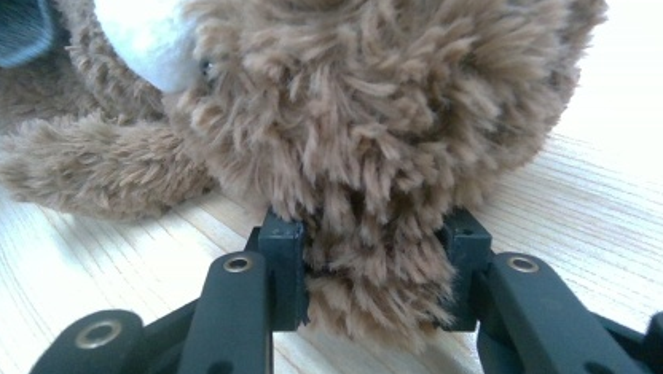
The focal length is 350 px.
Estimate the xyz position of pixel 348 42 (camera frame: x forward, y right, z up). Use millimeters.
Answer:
(63, 3, 26)

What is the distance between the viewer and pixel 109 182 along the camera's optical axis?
0.155m

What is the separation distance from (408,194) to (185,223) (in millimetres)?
132

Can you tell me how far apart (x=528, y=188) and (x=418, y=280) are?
8.1 centimetres

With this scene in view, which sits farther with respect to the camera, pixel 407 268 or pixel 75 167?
pixel 75 167

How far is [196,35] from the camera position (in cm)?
6.7

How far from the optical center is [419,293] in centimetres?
7.4

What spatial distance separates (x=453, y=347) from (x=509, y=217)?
52 millimetres

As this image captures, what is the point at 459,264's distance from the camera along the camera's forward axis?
7.2 centimetres

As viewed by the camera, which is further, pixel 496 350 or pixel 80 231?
pixel 80 231

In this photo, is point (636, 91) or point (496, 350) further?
point (636, 91)

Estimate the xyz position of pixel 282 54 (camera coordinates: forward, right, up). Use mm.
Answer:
(64, -9, 24)

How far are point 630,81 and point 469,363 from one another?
13.3 centimetres

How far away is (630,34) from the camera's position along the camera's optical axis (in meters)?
0.161

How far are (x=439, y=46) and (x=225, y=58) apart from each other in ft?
0.131

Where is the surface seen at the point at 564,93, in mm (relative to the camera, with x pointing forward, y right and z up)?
(71, 48, 19)

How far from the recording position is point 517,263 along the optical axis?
70 millimetres

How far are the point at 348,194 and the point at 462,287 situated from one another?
3.2 cm

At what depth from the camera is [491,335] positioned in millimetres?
69

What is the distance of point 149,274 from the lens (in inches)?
6.07

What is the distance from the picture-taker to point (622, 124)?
0.430 ft
